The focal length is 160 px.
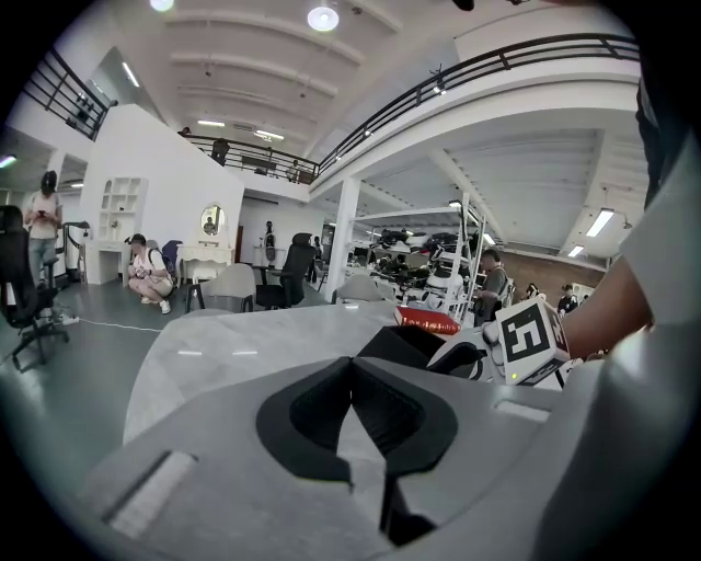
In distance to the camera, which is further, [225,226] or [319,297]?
[319,297]

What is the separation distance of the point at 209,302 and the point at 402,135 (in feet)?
9.059

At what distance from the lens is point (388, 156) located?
190.3 centimetres

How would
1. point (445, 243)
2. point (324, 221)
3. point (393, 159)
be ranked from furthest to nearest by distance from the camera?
1. point (324, 221)
2. point (393, 159)
3. point (445, 243)

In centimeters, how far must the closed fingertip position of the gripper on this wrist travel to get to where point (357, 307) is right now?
75.3

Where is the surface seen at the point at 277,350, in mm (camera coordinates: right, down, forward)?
(-187, 190, 388)

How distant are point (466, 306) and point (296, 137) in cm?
893.9

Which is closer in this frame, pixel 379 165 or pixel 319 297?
pixel 379 165

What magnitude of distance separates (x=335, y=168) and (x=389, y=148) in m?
1.523

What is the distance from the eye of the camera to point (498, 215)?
121.02 inches

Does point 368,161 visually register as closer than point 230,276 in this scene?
No

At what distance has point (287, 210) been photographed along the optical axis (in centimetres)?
528.7

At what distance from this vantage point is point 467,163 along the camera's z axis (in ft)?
6.139

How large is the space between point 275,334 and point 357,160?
3.015 meters

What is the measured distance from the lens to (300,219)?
560.5cm

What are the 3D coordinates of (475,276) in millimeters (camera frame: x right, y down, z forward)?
(1413, -1, 1589)

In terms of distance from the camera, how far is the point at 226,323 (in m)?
0.441

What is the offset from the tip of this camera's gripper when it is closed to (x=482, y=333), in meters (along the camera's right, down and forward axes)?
(0.191, 0.032, 0.092)

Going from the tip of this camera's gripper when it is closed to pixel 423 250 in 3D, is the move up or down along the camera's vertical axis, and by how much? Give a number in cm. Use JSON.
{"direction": "up", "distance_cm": 31.3}

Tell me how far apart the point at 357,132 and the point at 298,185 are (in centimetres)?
237.2

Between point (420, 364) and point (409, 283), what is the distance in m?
1.588

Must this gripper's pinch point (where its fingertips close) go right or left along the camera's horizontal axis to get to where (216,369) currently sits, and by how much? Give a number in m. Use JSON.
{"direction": "left", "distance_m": 0.287}

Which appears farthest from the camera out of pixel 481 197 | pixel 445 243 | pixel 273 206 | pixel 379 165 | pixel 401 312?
pixel 273 206

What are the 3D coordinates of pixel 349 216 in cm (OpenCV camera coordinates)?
(0.3, -110.5, 291.4)

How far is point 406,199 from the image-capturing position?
3926 mm

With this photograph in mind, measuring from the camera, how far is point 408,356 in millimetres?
325

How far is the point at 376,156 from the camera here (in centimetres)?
210.0
